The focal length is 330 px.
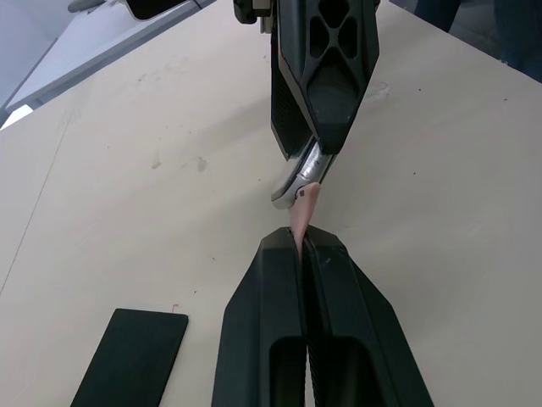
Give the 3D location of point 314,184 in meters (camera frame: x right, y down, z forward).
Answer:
(0.012, -0.005, 0.090)

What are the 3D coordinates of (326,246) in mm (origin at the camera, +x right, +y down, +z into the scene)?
(13, 10, 77)

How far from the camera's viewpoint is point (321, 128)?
96mm

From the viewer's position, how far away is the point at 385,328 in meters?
0.06

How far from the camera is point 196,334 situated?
0.20m

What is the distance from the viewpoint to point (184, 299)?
8.86 inches

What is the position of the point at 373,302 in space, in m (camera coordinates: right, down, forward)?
(0.021, 0.020, 0.067)

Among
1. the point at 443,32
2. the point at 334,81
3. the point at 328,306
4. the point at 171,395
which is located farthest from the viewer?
the point at 443,32

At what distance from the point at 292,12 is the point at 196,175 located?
23.1cm

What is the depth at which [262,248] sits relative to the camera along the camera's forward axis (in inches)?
3.05

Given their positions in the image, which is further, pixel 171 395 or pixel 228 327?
pixel 171 395

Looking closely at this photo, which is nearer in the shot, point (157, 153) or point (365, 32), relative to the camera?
point (365, 32)

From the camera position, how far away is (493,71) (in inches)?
9.55

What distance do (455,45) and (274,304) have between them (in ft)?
1.01

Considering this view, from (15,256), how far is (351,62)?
1.410 feet

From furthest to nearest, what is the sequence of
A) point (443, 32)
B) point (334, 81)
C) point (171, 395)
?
point (443, 32)
point (171, 395)
point (334, 81)

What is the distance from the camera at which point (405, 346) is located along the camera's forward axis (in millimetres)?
61

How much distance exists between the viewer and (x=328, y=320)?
61mm

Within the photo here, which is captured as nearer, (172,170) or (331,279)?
(331,279)

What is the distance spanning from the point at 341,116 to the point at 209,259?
0.17 meters

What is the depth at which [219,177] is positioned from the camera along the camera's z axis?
0.960ft
